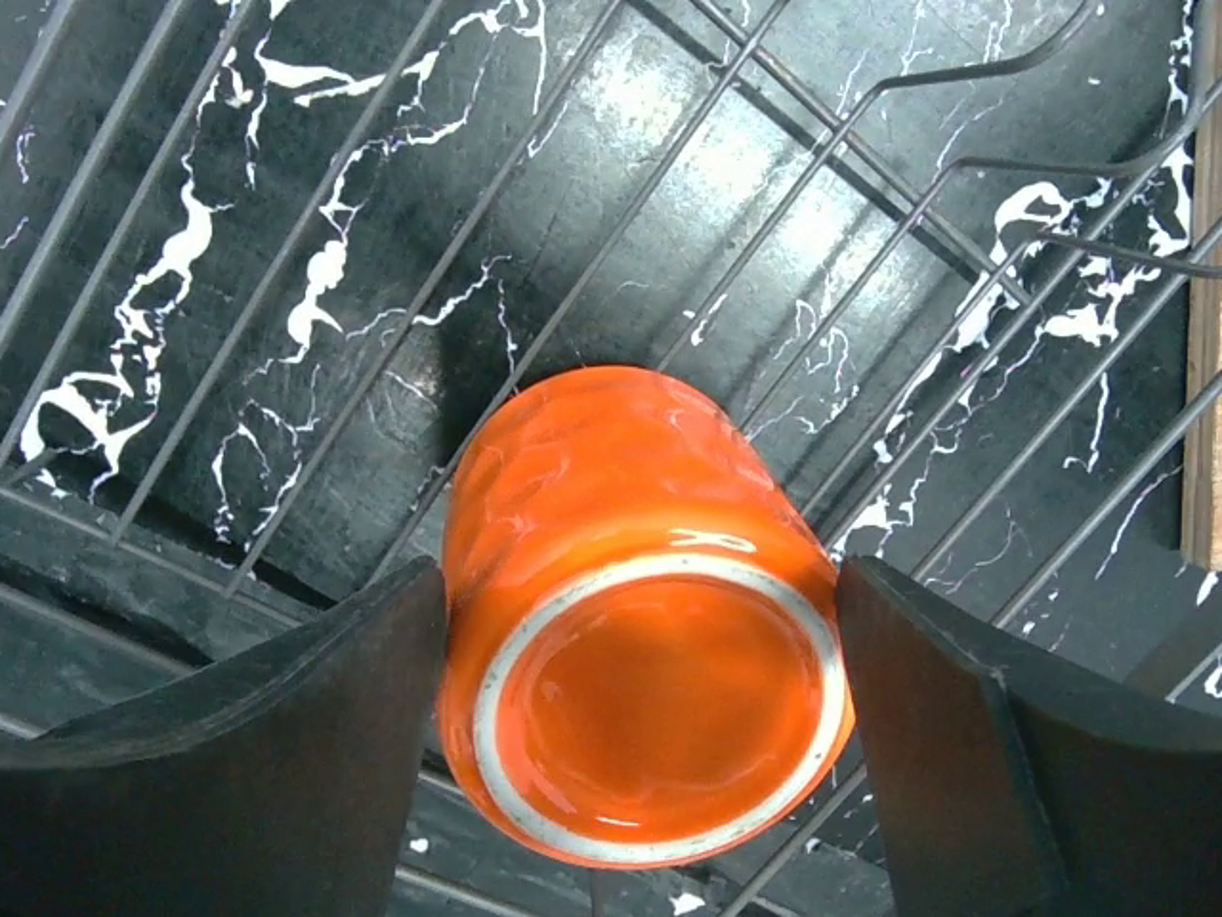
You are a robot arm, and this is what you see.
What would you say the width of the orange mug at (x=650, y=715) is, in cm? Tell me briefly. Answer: The width across the orange mug at (x=650, y=715) works out to 6.7cm.
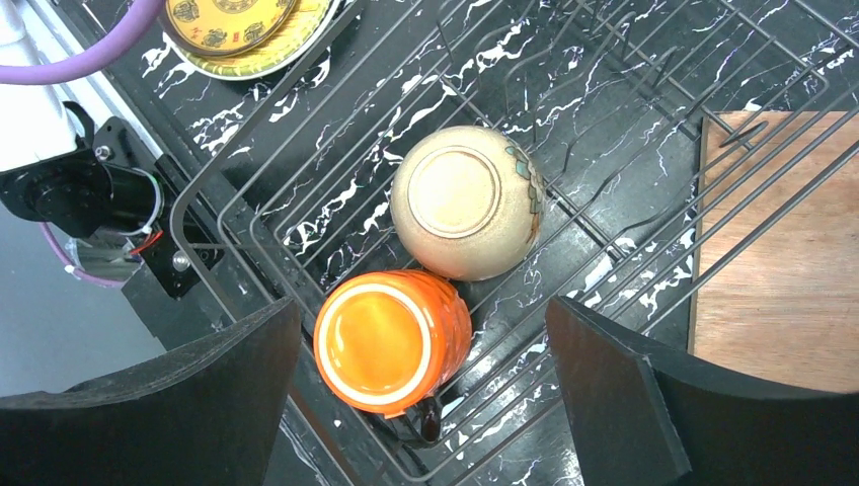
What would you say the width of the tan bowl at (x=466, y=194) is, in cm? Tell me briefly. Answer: The width across the tan bowl at (x=466, y=194) works out to 9.9cm.
